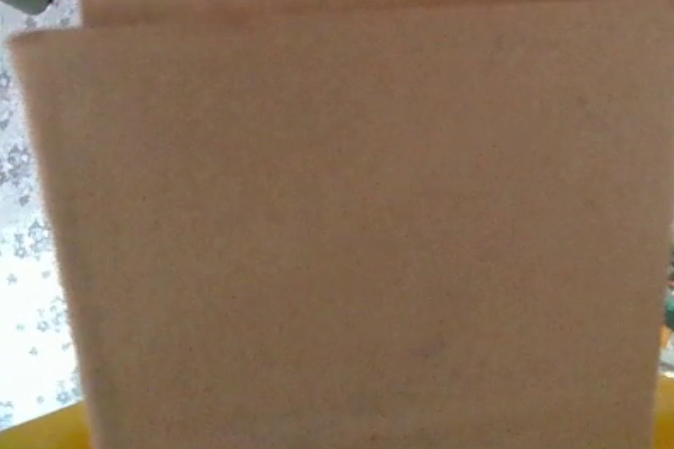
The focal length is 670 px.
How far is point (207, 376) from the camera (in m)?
0.050
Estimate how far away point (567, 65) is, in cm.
4.8
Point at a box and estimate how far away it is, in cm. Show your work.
Pixel: (377, 265)
Edge pixels: (53, 235), (673, 235)
Apparent size = 673 − 53 = 620 px
True size ≈ 4.6 cm
Depth = focal length × true size / apparent size = 670 × 4.6 / 620 = 5.0 cm
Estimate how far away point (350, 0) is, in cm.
4.6
